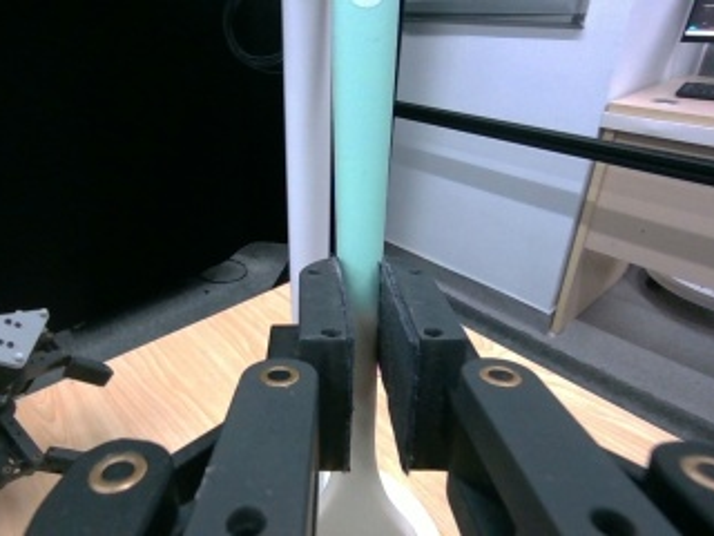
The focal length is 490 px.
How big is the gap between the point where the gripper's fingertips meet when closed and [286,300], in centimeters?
60.2

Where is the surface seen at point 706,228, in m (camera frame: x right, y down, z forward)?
(0.881, -0.099, 1.294)

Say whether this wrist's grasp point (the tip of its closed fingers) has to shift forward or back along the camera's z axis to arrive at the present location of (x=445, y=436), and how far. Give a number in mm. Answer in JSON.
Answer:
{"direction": "back", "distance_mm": 31}

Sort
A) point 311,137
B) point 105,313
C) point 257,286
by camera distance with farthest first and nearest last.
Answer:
point 257,286
point 105,313
point 311,137

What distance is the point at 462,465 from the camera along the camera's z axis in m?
0.074

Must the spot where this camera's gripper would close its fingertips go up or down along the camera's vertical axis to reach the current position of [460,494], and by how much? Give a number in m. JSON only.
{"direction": "down", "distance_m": 0.027}

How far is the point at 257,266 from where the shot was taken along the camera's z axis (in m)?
1.976

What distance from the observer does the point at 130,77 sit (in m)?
1.362

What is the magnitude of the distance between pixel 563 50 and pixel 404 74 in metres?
0.563

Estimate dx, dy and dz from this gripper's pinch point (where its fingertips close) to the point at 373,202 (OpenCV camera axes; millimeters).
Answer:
(3, -19, -20)

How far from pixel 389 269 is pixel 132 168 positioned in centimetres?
157.7

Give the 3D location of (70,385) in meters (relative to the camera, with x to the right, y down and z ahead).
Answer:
(-0.332, 0.136, 0.535)

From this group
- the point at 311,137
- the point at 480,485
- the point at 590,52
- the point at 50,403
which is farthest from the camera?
the point at 590,52

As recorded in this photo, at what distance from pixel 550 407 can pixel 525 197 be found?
1.620 metres

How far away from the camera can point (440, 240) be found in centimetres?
188.7

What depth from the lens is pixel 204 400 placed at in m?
0.525

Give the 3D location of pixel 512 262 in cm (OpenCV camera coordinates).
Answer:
(52.6, -1.9, 170.4)

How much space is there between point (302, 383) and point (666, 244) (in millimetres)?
1551

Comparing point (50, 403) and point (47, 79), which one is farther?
point (47, 79)

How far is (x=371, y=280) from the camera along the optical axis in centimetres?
10.1

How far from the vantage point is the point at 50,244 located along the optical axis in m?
1.370

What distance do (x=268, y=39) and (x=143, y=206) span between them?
28.20 inches

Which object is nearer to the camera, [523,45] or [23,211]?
[23,211]

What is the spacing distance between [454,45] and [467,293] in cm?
86.5

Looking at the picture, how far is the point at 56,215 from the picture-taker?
1.354 metres

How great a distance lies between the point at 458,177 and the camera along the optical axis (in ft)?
5.705

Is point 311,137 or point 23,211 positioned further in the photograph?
point 23,211
